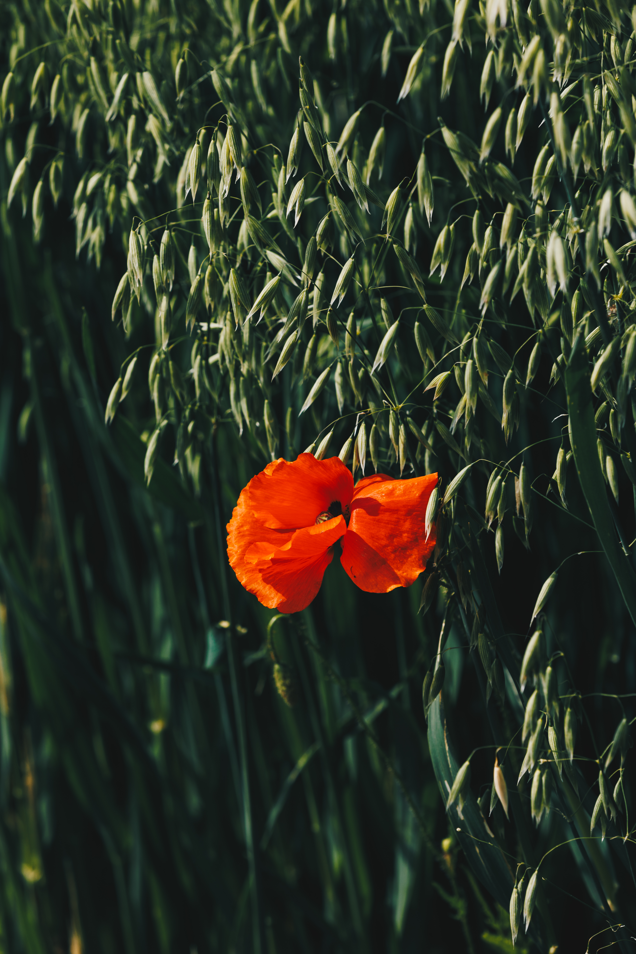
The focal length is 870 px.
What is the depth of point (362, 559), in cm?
28.8
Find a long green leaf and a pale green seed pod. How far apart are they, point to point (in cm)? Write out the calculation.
Long green leaf: at (470, 814), depth ≈ 30.6 cm
Pale green seed pod: at (424, 188), depth ≈ 29.7 cm
Gap across the image ≈ 21.8 cm
Depth gap = 30.6 - 29.7 = 0.9 cm
Total distance = sqrt(gap across the image^2 + depth gap^2) = sqrt(21.8^2 + 0.9^2) = 21.8 cm
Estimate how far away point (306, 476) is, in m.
0.291
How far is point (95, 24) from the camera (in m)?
0.353
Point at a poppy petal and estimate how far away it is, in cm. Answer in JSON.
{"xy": [286, 563], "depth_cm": 28.8}
